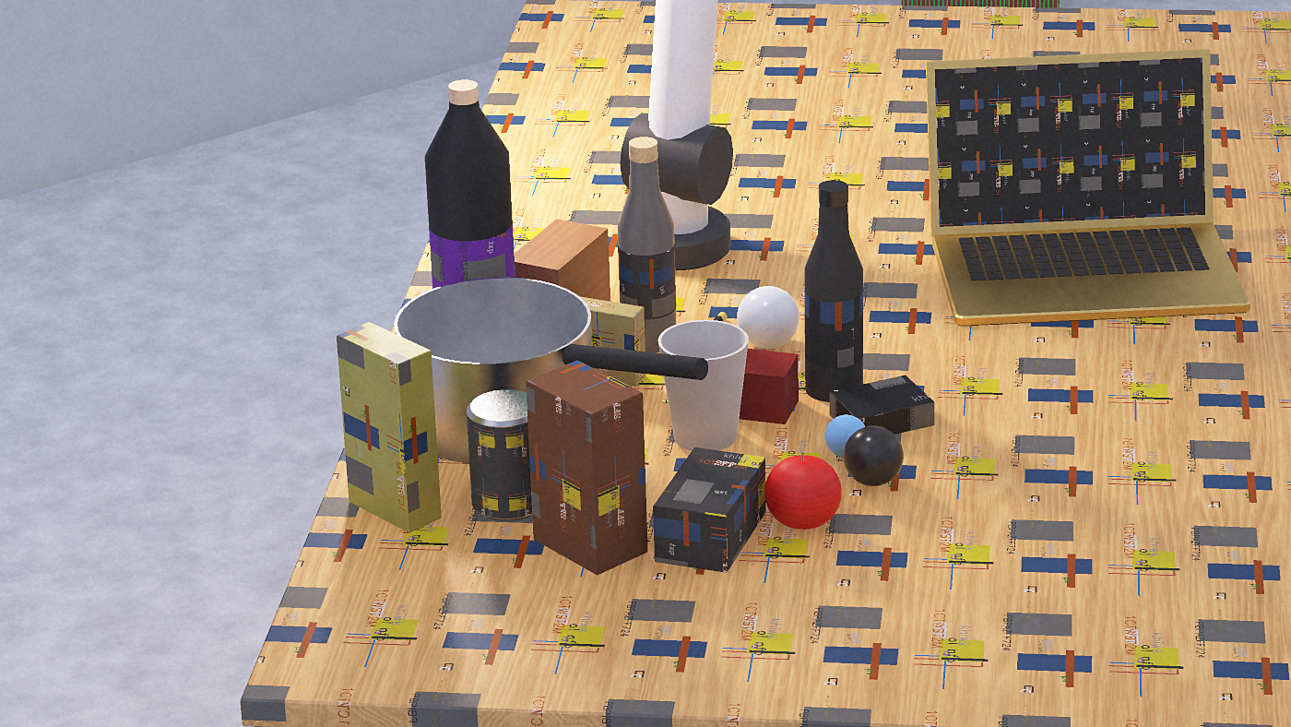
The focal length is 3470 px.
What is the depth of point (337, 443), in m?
5.403
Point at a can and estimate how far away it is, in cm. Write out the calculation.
Position in the image: (500, 455)
Opposite edges: (495, 391), (502, 520)
Size in the image = sqrt((502 - 495)**2 + (520 - 391)**2) = 129 px
Physical size ~ 12.6 cm
Distance from the camera = focal length * physical size / size in the image = 3470 * 12.6 / 129 = 338.9 cm
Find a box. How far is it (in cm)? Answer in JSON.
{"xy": [885, 404], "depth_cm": 352.0}
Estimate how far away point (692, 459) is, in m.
3.355
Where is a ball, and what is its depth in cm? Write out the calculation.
Position in the image: (873, 456)
Opposite edges: (864, 483), (883, 427)
Size in the image = sqrt((883 - 864)**2 + (483 - 427)**2) = 59 px
Physical size ~ 5.8 cm
Distance from the camera = focal length * physical size / size in the image = 3470 * 5.8 / 59 = 341.1 cm
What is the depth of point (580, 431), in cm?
322.8
